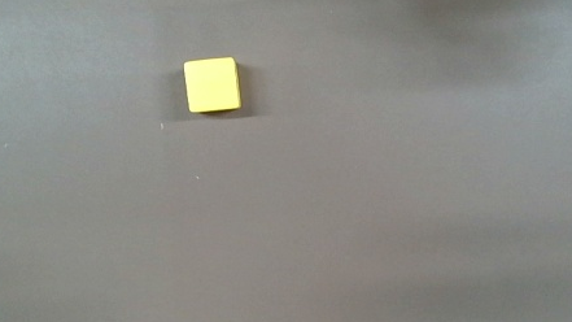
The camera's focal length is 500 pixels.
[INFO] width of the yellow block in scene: 5cm.
